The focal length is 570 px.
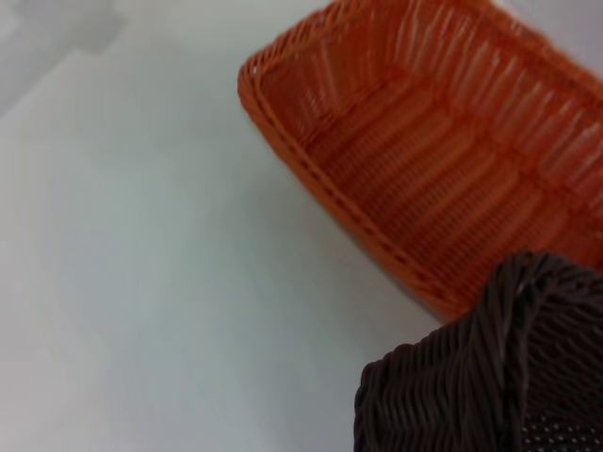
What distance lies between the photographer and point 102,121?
0.466 meters

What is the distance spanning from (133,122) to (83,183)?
6.5cm

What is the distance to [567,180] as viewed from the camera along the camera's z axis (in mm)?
448

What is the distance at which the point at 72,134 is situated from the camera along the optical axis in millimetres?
460

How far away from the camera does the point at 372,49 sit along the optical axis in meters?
0.485

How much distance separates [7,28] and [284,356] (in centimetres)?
38.0

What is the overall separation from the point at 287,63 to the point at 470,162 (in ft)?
0.543

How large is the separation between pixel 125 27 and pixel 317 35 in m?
0.184

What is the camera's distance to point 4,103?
471mm

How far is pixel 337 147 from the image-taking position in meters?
0.463

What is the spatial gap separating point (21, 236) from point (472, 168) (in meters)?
0.348

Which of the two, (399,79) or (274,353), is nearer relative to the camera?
(274,353)

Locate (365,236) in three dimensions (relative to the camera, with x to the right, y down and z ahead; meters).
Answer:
(0.035, 0.006, 0.353)

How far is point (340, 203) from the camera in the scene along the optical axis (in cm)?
36.0

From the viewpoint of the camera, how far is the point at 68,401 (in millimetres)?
371

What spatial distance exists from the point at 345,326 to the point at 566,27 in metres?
0.353

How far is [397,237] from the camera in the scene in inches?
16.88

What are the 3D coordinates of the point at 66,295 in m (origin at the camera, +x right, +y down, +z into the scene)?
(-0.169, 0.047, 0.402)

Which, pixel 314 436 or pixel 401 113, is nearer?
pixel 314 436

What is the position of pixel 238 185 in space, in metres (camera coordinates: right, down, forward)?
(-0.054, -0.033, 0.444)

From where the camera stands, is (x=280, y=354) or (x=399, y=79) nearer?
(x=280, y=354)
